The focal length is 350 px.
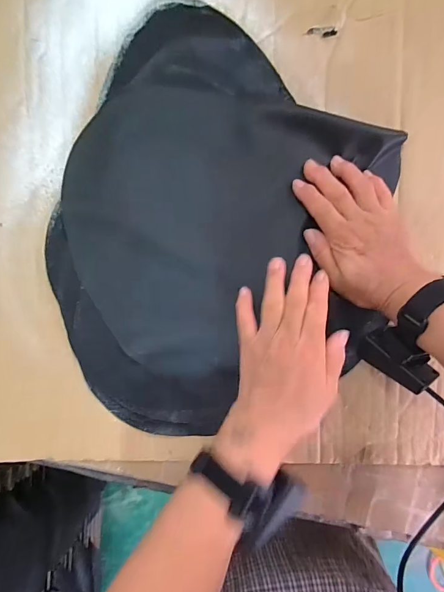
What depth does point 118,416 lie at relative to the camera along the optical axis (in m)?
0.38

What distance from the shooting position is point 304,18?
38.5cm

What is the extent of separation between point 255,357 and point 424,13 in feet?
1.25

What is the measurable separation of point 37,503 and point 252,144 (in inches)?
28.52

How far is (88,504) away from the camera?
0.87 meters

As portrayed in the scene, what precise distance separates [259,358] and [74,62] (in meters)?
0.37

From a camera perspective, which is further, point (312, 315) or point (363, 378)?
point (363, 378)

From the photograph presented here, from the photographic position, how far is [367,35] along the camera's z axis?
37.8 cm

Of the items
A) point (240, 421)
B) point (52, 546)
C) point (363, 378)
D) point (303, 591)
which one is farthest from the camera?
point (52, 546)

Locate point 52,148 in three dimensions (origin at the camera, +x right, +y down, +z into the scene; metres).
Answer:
(-0.180, -0.153, 0.396)

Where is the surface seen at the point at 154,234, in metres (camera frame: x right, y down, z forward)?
(-0.068, -0.060, 0.366)

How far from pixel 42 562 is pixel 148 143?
80.0cm

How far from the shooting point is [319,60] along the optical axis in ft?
1.26

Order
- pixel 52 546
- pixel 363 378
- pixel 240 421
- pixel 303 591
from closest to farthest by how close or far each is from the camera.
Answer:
1. pixel 240 421
2. pixel 363 378
3. pixel 303 591
4. pixel 52 546

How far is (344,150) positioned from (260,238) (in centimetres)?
11.9

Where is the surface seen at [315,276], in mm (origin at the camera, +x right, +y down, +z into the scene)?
(87, -16, 321)

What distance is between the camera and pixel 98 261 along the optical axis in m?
0.37

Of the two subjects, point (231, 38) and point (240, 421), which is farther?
point (231, 38)

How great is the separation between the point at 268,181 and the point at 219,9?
0.19 metres

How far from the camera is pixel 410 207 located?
1.190 feet

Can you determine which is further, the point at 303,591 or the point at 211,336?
the point at 303,591

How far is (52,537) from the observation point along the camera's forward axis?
69.0cm

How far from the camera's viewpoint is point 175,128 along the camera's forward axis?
1.183ft
